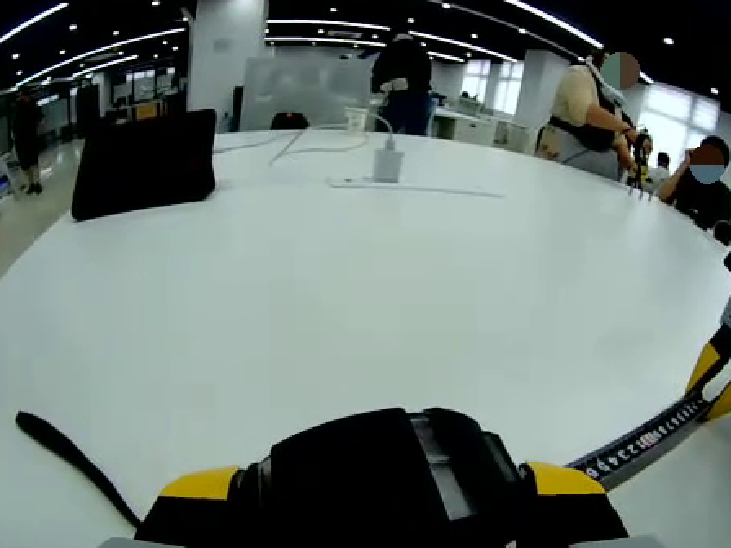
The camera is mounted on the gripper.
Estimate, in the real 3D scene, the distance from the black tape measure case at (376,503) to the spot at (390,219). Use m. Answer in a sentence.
The estimated distance from the spot at (390,219) to the black tape measure case at (376,503) is 0.376 m.

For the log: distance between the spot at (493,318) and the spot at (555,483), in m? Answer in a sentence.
The segment joining the spot at (493,318) and the spot at (555,483) has a length of 0.197 m.

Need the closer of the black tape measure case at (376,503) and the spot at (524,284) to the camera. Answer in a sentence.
Out of the black tape measure case at (376,503) and the spot at (524,284), closest to the camera is the black tape measure case at (376,503).

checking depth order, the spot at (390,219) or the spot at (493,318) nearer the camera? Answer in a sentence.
Measured from the camera, the closer of the spot at (390,219) and the spot at (493,318) is the spot at (493,318).

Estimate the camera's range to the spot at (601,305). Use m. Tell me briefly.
The camera depth at the spot at (601,305) is 0.300 m.

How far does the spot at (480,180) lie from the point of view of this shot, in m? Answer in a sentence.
Seen from the camera, the spot at (480,180) lies at a depth of 0.656 m.

